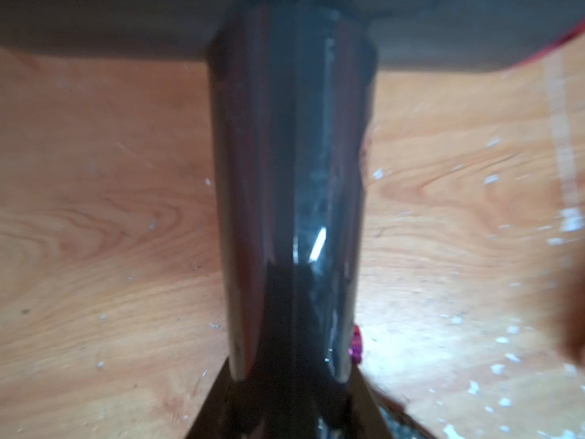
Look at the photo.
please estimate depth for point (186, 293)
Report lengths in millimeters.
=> 107 mm
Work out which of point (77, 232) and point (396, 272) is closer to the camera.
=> Point (77, 232)
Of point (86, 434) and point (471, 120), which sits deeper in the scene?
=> Point (86, 434)
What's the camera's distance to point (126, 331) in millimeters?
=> 109 mm
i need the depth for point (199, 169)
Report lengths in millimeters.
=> 93 mm
